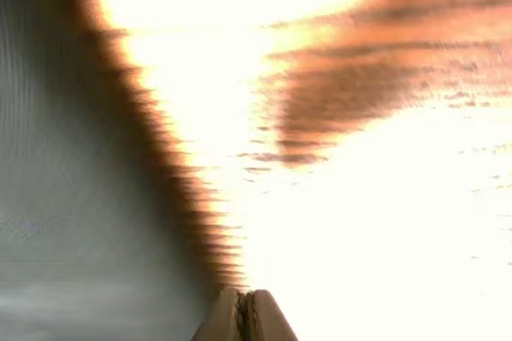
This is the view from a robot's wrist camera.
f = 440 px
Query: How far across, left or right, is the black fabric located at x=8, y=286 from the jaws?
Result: left 83 mm
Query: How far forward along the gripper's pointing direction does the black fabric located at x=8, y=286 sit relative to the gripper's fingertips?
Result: 47 mm
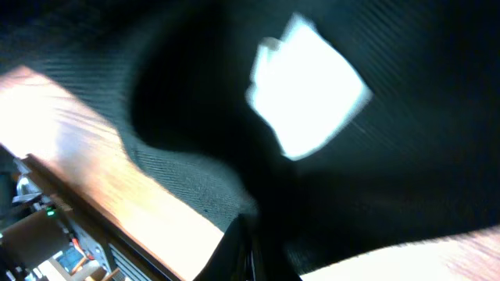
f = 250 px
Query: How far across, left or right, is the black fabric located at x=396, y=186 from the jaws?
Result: right 59 mm
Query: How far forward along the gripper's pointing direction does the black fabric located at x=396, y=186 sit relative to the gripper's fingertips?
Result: 11 mm
